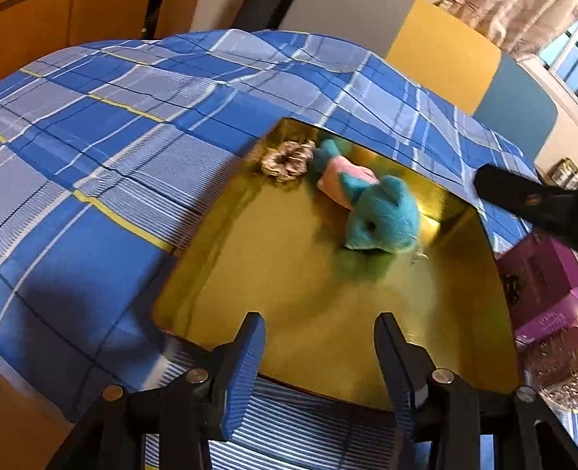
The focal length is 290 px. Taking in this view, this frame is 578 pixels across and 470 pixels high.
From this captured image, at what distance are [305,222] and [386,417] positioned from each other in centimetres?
19.0

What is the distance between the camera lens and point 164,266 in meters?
0.21

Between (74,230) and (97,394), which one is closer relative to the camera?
(97,394)

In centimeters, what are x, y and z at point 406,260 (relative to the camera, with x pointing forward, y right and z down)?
(29.5, 12.4, 2.7)

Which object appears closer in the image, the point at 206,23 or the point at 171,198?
the point at 171,198

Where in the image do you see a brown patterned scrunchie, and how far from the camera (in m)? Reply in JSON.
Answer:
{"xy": [286, 158], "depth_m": 0.321}

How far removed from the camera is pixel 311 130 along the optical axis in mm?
328

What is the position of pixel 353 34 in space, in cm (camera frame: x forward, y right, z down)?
(80.4, 19.6, -67.5)

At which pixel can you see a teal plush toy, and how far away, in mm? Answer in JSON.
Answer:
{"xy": [381, 216], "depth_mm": 234}

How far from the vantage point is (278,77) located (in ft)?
1.70

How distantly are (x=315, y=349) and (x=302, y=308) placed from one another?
0.113 feet

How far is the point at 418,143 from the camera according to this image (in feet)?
1.90

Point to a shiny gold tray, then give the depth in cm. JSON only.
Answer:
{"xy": [307, 290], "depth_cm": 23.6}

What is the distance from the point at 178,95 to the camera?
1.252 ft

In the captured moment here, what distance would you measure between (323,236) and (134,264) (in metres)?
0.17

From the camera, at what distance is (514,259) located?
251 millimetres

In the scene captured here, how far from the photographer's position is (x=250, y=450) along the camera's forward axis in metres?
0.14

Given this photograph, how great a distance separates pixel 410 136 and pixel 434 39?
0.53 meters

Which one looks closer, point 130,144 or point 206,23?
point 130,144

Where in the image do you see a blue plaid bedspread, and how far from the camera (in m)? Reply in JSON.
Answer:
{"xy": [87, 175], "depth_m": 0.244}

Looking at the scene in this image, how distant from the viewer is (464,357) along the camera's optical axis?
23.2 cm
